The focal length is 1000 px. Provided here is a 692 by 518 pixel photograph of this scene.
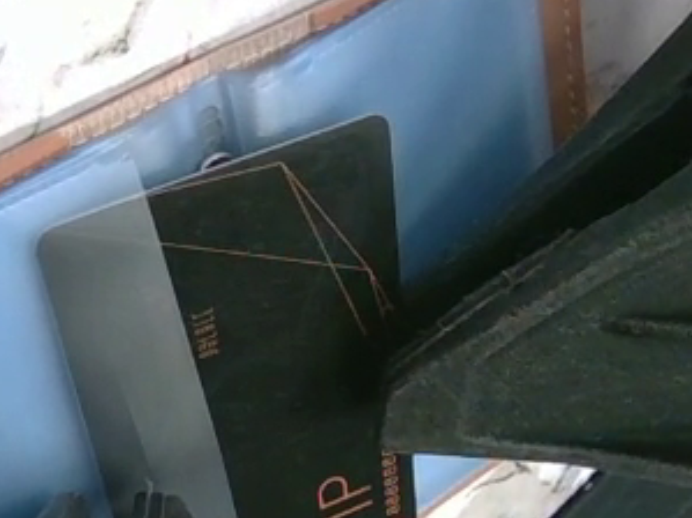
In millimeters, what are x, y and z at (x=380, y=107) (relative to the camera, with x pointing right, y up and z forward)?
(5, 23, 161)

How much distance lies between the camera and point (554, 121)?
7.55 inches

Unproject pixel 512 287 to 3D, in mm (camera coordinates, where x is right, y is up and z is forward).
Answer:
(23, -4, 148)

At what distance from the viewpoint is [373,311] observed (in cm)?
16.2

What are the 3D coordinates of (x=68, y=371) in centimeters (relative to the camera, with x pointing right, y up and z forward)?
(-3.8, -1.5, 13.5)

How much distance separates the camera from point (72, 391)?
136 millimetres

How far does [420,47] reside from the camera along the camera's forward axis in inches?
6.46

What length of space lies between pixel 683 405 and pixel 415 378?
3.9 centimetres

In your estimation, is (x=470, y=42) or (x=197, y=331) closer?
(x=197, y=331)

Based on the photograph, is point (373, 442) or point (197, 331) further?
point (373, 442)

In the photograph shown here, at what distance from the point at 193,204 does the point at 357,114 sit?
33 mm

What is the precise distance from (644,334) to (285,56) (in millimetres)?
63

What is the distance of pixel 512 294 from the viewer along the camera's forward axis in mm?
147

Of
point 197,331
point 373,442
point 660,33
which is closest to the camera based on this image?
point 197,331

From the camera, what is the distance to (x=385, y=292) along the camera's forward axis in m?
0.162

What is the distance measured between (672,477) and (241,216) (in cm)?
7.4

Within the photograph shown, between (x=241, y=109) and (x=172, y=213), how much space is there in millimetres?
19

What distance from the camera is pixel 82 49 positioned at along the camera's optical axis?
13.2 centimetres

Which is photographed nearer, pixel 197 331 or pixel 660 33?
pixel 197 331

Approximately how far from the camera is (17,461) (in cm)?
13.2

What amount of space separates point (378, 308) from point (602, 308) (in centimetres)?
3.4

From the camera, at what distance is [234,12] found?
0.148m

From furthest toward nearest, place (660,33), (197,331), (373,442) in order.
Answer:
(660,33)
(373,442)
(197,331)
